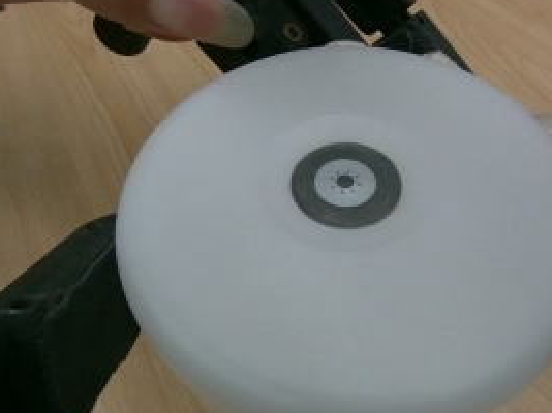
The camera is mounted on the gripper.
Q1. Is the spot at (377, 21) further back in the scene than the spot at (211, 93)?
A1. Yes.

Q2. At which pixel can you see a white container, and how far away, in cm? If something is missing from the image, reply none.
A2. (358, 265), 6.1 cm

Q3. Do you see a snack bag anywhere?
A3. No.

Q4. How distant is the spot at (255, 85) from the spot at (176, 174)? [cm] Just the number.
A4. 2.3

